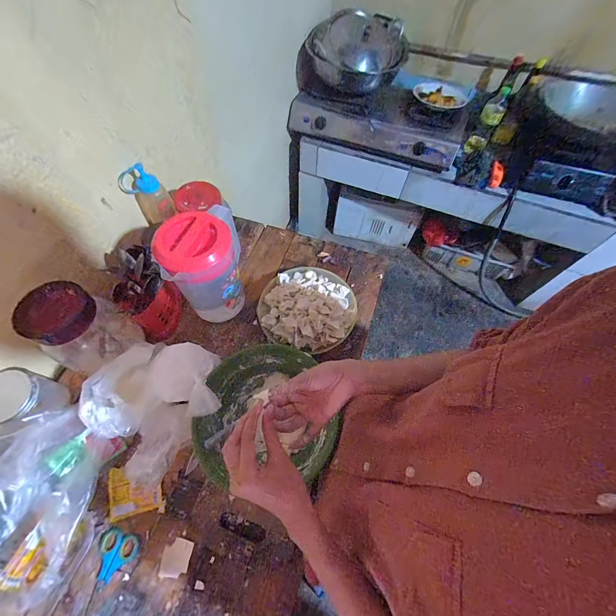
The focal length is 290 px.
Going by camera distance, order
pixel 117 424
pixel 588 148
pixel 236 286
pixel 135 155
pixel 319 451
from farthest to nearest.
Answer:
pixel 588 148 > pixel 135 155 > pixel 236 286 > pixel 117 424 > pixel 319 451

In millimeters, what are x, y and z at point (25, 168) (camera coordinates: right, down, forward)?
(-446, -220, 459)

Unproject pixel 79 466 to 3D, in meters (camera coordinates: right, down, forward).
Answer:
(-0.368, 0.256, 0.470)

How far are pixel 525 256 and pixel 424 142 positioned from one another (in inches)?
33.62

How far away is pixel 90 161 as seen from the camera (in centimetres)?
56.4

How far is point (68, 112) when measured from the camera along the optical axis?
20.03 inches

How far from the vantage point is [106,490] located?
20.15 inches

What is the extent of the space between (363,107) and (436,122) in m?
0.32

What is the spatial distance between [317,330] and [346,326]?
0.07 m

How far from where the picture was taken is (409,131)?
1206mm

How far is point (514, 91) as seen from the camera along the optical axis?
1.32m

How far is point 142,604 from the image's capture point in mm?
442

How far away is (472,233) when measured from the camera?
159.7cm

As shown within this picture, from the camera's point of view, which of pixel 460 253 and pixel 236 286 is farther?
pixel 460 253

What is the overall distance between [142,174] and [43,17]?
0.24 meters

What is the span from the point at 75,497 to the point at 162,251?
1.320ft

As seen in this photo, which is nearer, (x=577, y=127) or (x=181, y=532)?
(x=181, y=532)

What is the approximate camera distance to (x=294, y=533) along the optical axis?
314 mm

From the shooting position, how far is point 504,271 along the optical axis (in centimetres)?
167.3

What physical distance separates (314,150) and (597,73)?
1.35 m

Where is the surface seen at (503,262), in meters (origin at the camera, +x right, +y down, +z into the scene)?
(1.082, -0.254, 1.613)

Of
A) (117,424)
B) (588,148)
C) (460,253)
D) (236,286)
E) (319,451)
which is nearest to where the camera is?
(319,451)

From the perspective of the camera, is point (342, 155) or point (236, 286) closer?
point (236, 286)
